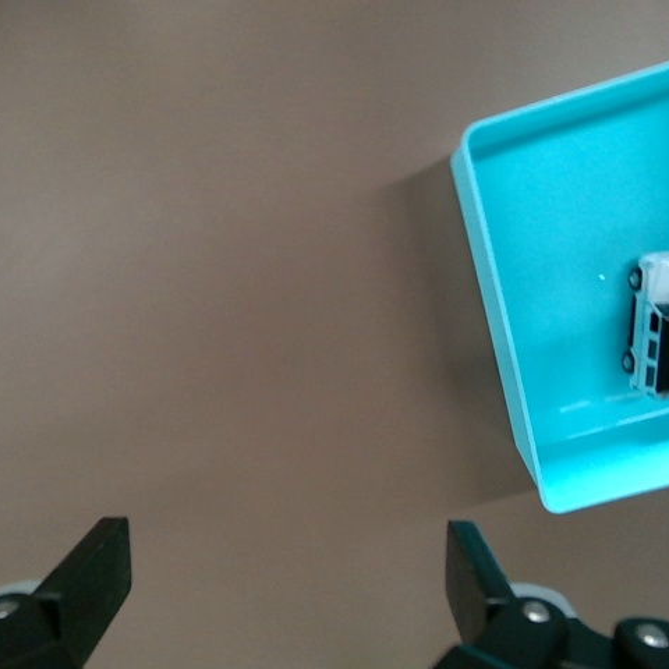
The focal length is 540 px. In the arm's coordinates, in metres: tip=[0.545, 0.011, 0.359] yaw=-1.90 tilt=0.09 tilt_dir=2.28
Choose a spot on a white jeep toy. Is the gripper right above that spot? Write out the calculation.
White jeep toy: pixel (662, 332)
Going straight down, the gripper lands at: (331, 327)
Error right in the picture ≈ 0.289 m
Error up in the picture ≈ 0.001 m
Picture right, in the arm's axes = (cos(yaw), sin(yaw)) = (cos(-1.90), sin(-1.90)) = (-0.323, -0.946)
Picture up, in the arm's axes = (-sin(yaw), cos(yaw)) = (0.946, -0.323)
Move = error right * picture right + error up * picture up = 0.289 * (-0.323, -0.946) + 0.001 * (0.946, -0.323) = (-0.092, -0.274) m
New position = tip + move = (0.545, 0.011) + (-0.092, -0.274) = (0.453, -0.263) m
Length of the move = sqrt((-0.092)^2 + (-0.274)^2) = 0.289 m
Lined up (within 0.02 m)? 0.289 >= 0.02, so no
